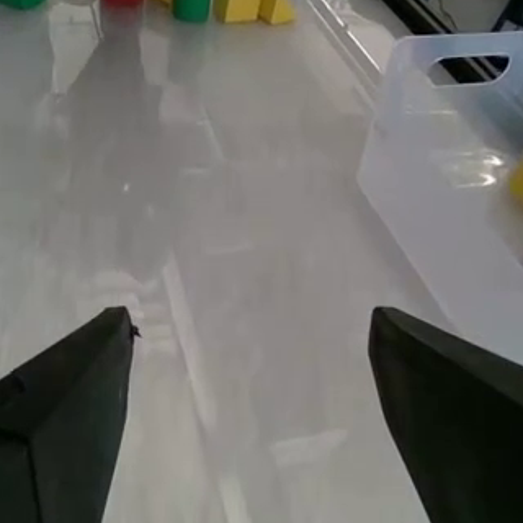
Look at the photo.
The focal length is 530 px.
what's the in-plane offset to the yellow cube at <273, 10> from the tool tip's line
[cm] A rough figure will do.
Move the gripper 5 cm to the right and 8 cm up.
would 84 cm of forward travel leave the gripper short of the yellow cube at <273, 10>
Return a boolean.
false
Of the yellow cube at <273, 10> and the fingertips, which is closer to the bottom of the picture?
The fingertips are closer to the bottom edge than the yellow cube at <273, 10>.
